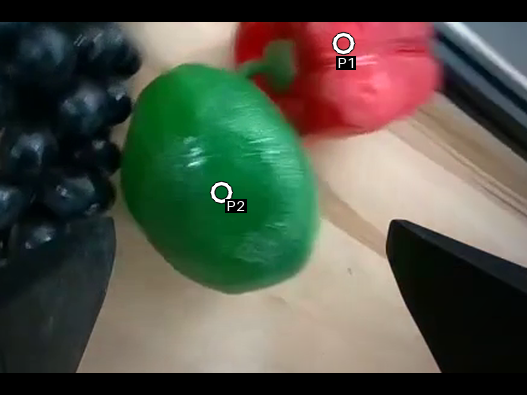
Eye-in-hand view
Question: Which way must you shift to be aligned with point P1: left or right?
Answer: Right.

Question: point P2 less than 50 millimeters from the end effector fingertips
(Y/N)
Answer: Y.

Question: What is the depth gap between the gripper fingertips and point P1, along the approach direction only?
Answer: Approximately 62 millimeters.

